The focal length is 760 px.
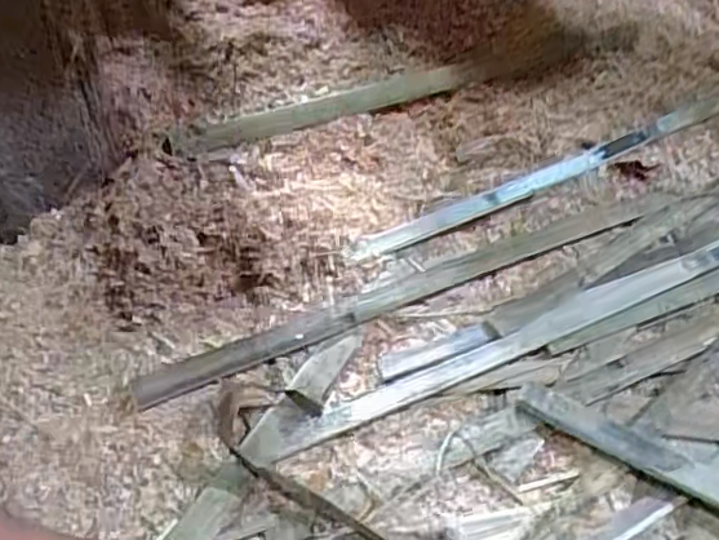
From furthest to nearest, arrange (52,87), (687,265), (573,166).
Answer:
(573,166) → (687,265) → (52,87)

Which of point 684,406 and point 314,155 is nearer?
point 684,406

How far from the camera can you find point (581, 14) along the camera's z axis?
0.834 metres

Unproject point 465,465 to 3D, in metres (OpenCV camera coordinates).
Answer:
(0.075, 0.139, 0.538)

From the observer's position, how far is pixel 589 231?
2.243 ft

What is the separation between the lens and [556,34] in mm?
800

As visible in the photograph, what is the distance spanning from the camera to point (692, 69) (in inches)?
33.06

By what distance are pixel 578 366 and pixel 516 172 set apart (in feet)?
0.671

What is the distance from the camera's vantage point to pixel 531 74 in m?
0.765

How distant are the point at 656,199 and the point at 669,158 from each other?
58 mm

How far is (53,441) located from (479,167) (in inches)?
17.08

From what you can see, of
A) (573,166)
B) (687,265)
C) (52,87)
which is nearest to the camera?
(52,87)

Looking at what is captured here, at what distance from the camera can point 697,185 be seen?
72.6cm

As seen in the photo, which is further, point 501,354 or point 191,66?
point 191,66

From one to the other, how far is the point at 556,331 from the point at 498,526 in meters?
0.164

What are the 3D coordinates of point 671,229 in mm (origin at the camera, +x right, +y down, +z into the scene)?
(282, -37, 683)

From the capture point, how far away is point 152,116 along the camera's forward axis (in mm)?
639

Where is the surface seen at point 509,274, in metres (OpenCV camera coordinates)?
(0.128, 0.004, 0.644)

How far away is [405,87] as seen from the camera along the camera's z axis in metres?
0.746

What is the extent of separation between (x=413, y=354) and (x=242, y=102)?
27.3 cm

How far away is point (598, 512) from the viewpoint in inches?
20.07

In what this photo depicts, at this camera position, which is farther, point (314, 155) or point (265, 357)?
point (314, 155)

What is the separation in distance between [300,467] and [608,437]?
0.713ft
